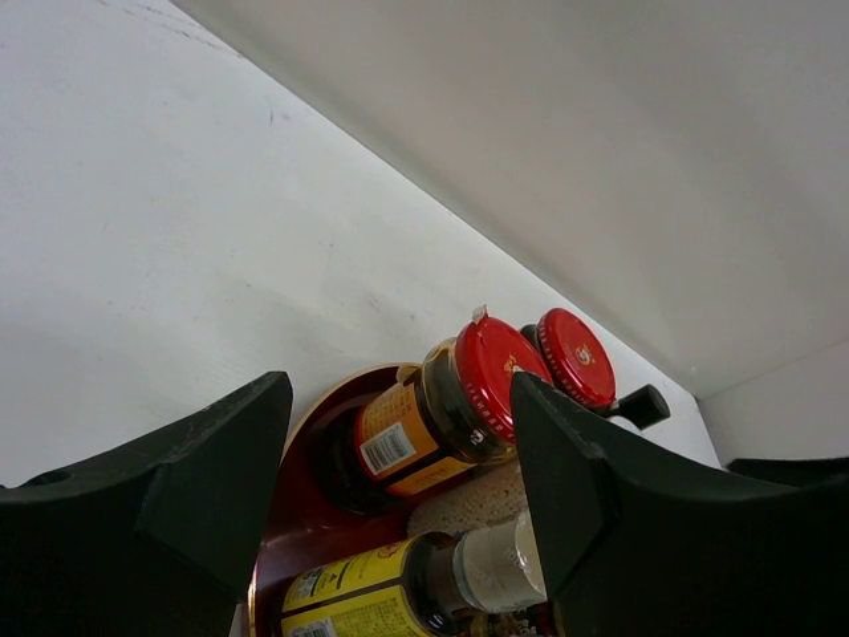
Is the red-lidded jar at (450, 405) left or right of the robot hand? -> right
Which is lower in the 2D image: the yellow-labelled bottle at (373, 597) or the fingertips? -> the yellow-labelled bottle at (373, 597)
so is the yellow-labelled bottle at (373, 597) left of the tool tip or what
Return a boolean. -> true
